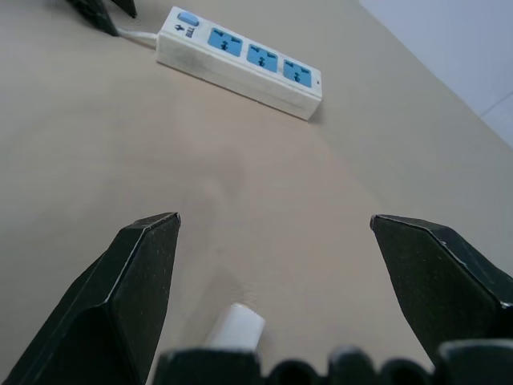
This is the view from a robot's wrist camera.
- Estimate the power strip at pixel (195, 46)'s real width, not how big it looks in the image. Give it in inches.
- 2.3 inches wide.
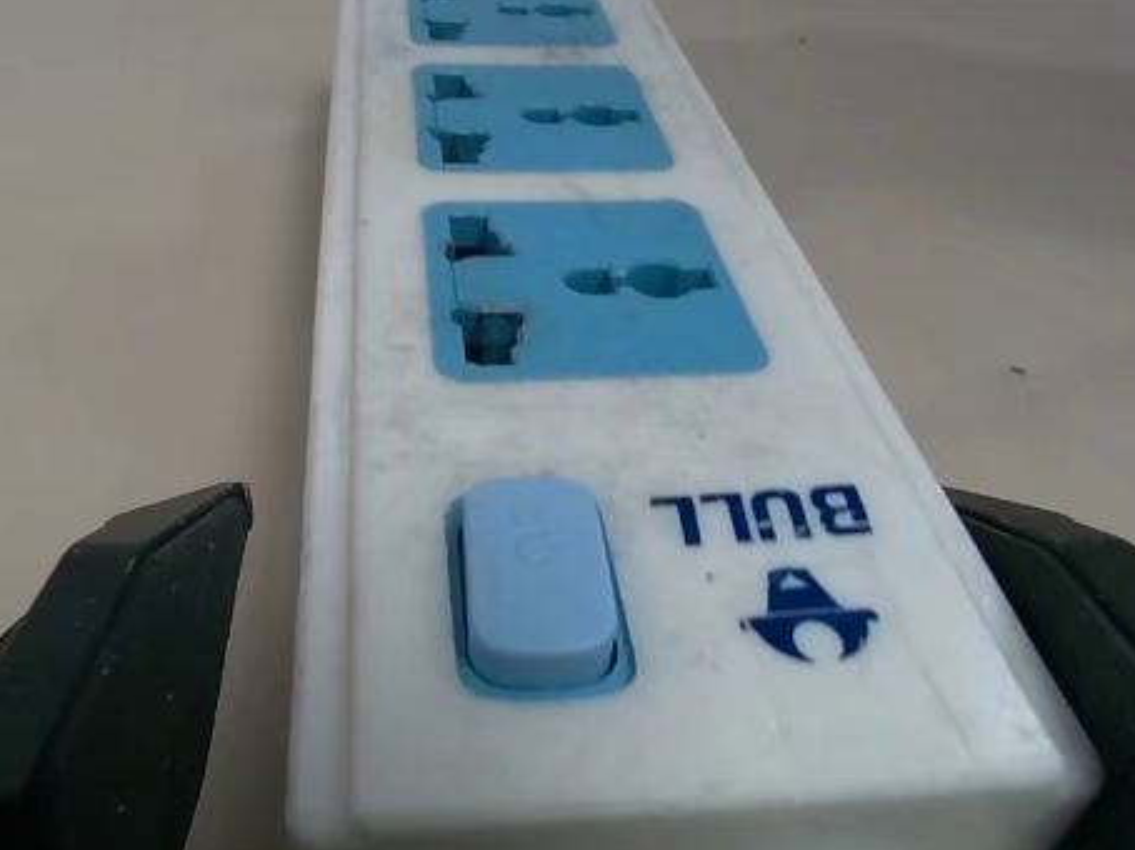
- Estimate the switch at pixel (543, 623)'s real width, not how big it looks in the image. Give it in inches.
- 0.4 inches wide.
